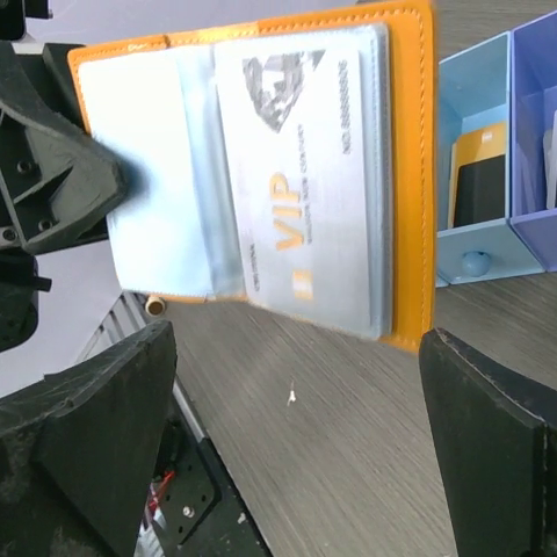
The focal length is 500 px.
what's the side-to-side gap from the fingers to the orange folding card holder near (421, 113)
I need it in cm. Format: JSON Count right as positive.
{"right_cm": 3.4}
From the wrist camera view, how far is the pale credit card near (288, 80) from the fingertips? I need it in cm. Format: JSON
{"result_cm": 7.6}
